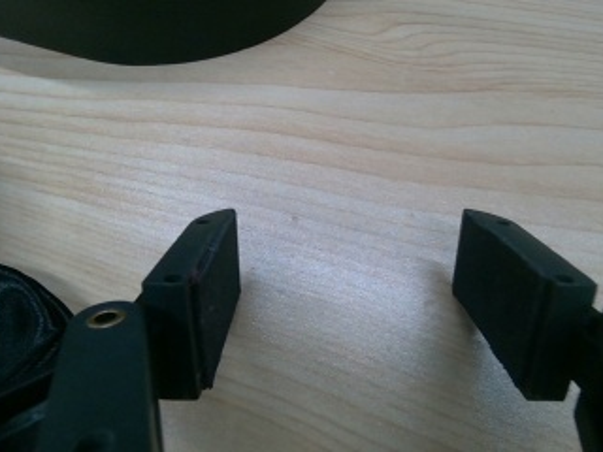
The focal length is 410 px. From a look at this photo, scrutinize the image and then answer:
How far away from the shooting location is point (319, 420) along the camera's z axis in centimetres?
9.2

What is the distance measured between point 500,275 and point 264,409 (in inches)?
2.33

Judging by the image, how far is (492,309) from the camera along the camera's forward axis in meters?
0.08

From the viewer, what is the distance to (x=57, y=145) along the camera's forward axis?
0.13 meters

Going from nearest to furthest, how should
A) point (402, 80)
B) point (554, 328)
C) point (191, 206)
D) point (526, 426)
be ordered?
point (554, 328), point (526, 426), point (191, 206), point (402, 80)

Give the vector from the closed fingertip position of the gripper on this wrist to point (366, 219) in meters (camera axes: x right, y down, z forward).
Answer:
(0.006, -0.008, 0.005)

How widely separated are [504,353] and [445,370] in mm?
24

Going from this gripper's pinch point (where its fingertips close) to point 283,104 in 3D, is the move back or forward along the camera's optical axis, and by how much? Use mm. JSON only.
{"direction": "forward", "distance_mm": 27}

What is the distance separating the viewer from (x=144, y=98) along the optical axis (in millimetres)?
142

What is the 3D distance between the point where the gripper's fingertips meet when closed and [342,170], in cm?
2.7

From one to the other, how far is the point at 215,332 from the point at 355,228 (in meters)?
0.05

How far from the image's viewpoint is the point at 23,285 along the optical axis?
9.8 centimetres

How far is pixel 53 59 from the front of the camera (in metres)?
0.15

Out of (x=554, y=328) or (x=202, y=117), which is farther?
(x=202, y=117)

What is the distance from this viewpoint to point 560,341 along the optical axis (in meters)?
0.07

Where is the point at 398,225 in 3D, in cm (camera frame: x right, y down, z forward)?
(2.8, 0.0, 11.6)

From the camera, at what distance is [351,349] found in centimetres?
10.0

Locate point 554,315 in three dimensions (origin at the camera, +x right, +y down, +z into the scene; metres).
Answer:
(0.041, 0.015, 0.065)

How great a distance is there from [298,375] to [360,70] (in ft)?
0.35

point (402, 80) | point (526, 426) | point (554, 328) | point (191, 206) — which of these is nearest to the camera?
point (554, 328)

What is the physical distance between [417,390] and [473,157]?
0.07m

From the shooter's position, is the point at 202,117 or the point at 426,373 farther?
the point at 202,117

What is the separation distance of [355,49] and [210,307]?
0.389ft

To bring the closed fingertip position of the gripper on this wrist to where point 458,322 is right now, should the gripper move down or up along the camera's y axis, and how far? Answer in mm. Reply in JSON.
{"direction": "down", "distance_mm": 18}

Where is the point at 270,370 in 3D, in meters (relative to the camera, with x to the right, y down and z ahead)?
(-0.007, 0.034, 0.098)

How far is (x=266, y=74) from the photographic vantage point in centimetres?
14.7
